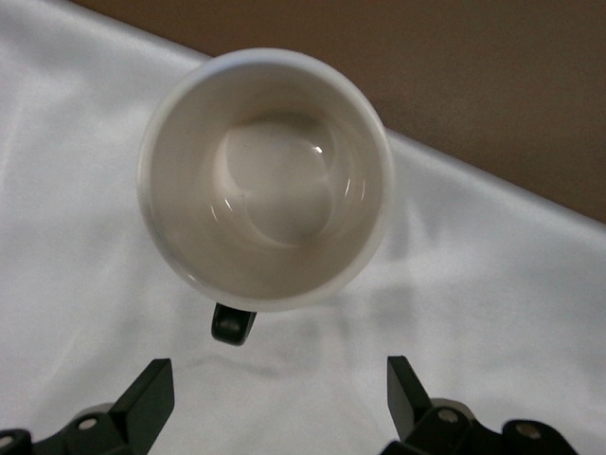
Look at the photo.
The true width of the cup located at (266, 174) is 5 in.
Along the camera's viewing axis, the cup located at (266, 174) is 9 in out.
